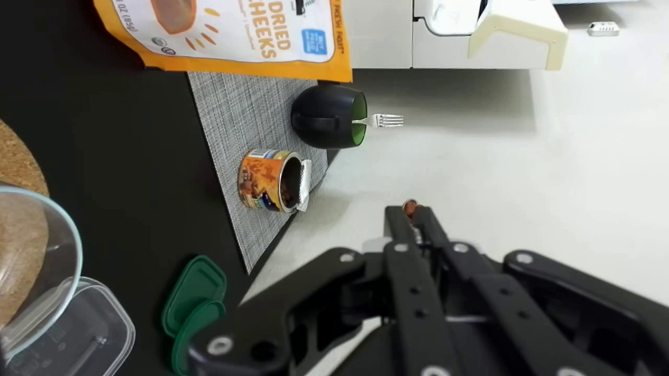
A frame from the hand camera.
> Tell me whether the spot at pixel (334, 175) is closer to the camera than the can at (261, 179).
No
> Give me the range from the camera to the spot at pixel (520, 181).
0.729 metres
> How far away from the viewer does the spot at pixel (260, 134) sit?
0.541 metres
> What's the range from the camera to the spot at pixel (256, 142)?
0.535 metres
> the spot at pixel (68, 176) or the spot at pixel (225, 278) nearer to camera
The spot at pixel (68, 176)
> How far into the scene is the spot at pixel (33, 155), counting from the camera?
0.263 metres
